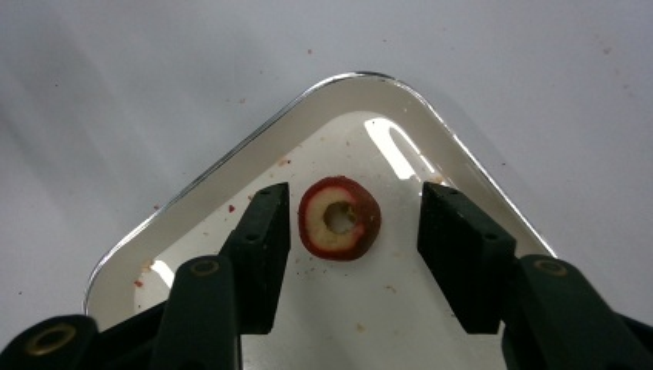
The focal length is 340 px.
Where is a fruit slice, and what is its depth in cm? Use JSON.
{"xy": [339, 205], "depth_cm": 11.2}
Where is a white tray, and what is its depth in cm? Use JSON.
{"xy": [365, 318], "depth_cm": 12.3}
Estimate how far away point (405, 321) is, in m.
0.121
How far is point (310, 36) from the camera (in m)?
0.138
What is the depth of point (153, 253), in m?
0.135
